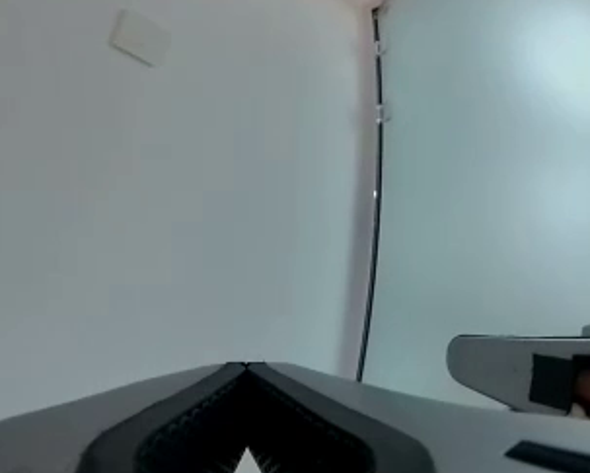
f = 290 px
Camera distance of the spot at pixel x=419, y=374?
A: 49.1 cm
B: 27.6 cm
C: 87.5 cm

C

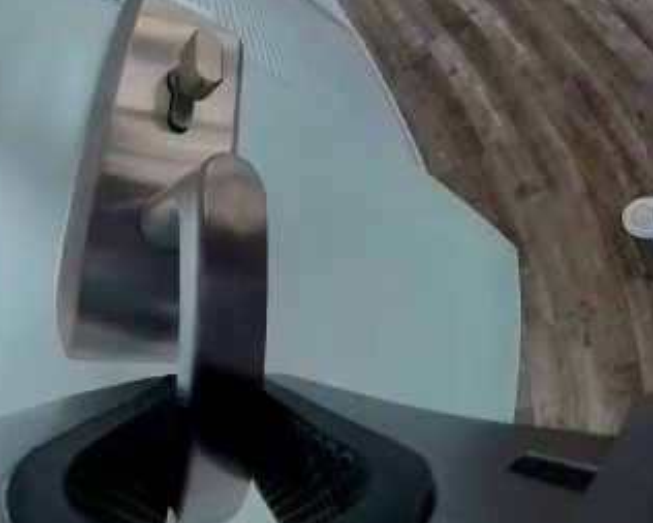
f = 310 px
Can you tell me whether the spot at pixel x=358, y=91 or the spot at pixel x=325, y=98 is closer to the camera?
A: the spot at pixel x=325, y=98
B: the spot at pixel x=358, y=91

A

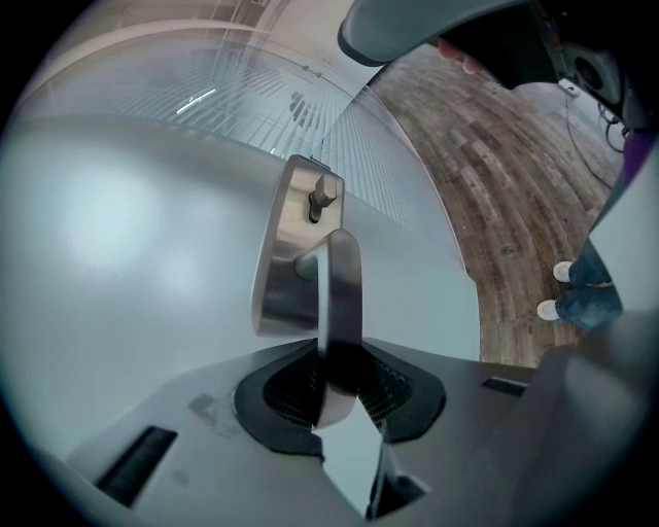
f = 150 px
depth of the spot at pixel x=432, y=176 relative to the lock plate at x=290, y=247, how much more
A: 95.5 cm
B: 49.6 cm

A

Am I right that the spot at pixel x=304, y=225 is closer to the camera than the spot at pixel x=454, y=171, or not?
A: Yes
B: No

A

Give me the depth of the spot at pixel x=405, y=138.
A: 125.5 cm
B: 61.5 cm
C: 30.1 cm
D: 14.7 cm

A

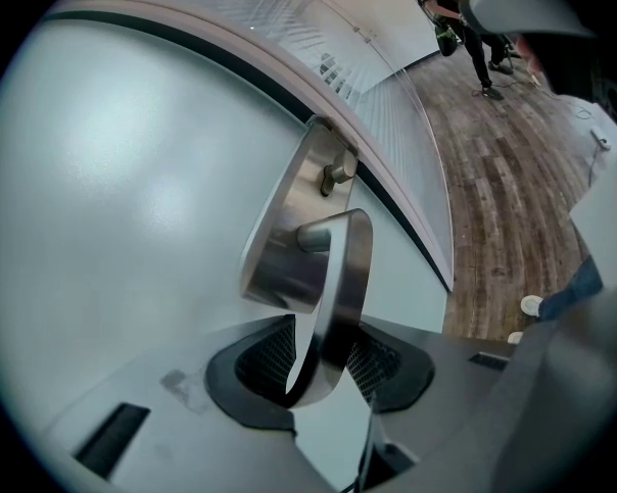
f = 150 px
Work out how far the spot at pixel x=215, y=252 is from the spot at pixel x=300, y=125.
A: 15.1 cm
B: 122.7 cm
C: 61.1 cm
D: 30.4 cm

A

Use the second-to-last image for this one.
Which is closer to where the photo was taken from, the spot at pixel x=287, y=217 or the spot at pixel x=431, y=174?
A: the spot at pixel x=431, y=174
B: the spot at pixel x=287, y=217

B

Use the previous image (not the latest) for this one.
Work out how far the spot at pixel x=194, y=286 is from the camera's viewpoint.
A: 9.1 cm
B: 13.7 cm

B

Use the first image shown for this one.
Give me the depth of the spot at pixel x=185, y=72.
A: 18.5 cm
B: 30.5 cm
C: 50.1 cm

C

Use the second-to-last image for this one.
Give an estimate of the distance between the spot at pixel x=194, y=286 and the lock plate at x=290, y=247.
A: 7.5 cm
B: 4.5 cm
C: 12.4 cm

C

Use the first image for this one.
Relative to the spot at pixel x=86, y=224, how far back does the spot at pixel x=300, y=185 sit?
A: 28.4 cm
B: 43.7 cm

B

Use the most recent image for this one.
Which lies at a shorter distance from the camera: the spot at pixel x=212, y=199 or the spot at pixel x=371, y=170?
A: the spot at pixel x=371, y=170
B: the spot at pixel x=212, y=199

B

